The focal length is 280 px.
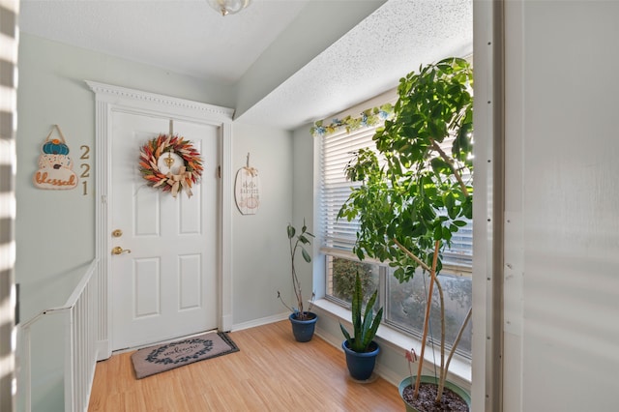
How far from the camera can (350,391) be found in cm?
194

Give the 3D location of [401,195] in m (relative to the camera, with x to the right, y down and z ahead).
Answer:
(0.47, -0.05, 1.45)

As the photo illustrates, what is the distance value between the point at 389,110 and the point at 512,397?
5.72 ft

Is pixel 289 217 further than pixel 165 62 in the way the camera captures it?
Yes

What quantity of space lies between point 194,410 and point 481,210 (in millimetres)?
1989

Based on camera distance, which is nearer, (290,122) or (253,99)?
(253,99)

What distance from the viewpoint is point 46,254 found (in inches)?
84.1

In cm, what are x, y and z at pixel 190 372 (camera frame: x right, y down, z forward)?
(-90, 126, 215)

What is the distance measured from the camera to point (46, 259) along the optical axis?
2.14 meters

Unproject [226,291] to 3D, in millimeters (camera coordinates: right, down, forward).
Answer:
(-831, 860, 2863)

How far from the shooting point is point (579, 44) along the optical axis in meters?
0.63

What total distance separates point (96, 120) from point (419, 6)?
2451 mm

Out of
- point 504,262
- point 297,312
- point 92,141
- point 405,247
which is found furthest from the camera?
point 297,312

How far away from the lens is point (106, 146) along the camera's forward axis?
92.0 inches

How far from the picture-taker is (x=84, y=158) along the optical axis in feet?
7.43

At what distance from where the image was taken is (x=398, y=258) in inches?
60.8

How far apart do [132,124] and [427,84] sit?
8.08 feet

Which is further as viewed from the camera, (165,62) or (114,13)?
(165,62)

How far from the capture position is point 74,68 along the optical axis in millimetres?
2254

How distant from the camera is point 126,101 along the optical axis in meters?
2.42

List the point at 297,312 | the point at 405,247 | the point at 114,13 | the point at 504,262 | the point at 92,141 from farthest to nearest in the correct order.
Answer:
the point at 297,312, the point at 92,141, the point at 114,13, the point at 405,247, the point at 504,262

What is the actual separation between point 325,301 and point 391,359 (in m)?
0.95

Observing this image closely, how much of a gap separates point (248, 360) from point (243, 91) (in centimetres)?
240
